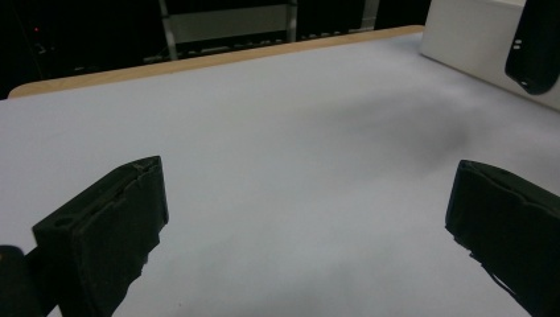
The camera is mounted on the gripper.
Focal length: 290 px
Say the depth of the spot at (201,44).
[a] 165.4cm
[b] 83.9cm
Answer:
[a] 165.4cm
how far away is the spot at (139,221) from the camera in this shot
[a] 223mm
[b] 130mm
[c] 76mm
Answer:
[c] 76mm
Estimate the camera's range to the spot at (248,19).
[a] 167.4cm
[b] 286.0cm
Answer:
[a] 167.4cm
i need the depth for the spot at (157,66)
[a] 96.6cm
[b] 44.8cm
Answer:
[b] 44.8cm
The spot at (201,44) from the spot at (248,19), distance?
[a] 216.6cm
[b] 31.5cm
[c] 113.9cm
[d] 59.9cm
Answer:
[b] 31.5cm
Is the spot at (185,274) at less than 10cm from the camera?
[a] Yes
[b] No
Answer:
[b] No
